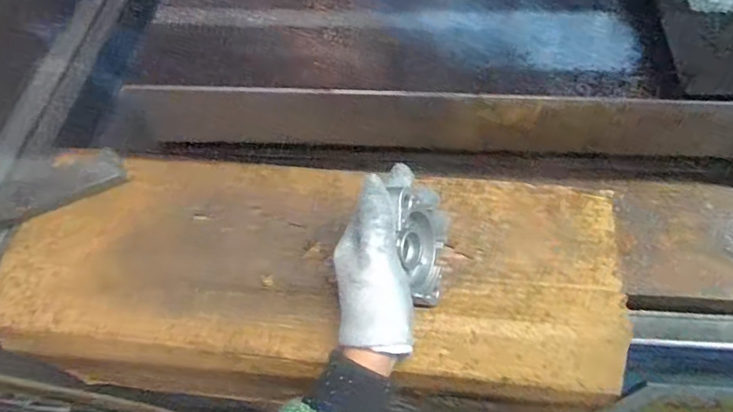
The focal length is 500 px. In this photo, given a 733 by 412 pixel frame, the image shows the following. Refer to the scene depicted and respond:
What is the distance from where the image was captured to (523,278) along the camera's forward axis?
1.327 feet

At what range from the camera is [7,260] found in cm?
45.4

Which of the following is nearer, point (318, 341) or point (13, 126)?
point (318, 341)

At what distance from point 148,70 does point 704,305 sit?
0.520 metres

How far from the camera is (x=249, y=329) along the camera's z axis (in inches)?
16.21

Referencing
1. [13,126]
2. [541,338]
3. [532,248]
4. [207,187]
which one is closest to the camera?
[541,338]

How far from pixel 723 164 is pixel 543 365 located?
0.244 metres

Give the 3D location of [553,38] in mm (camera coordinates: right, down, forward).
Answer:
(159, -142, 422)

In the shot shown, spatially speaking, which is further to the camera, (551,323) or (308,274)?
(308,274)

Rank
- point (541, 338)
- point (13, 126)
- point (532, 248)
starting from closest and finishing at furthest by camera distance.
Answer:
point (541, 338) → point (532, 248) → point (13, 126)

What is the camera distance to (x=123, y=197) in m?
0.477

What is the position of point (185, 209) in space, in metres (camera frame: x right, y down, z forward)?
(-0.169, 0.004, 0.479)

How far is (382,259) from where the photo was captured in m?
0.330

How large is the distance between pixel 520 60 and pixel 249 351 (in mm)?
329

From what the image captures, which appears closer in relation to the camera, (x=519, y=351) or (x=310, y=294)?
(x=519, y=351)

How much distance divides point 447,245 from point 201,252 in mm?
225

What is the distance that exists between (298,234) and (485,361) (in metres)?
0.192

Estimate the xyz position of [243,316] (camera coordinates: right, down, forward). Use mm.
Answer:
(-101, 93, 418)

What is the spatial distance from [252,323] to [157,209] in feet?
0.502

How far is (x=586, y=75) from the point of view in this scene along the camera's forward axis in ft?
1.308

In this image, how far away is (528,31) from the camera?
1.407 feet

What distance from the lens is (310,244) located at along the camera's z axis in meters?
0.439

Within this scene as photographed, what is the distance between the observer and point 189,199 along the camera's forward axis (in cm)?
48.0
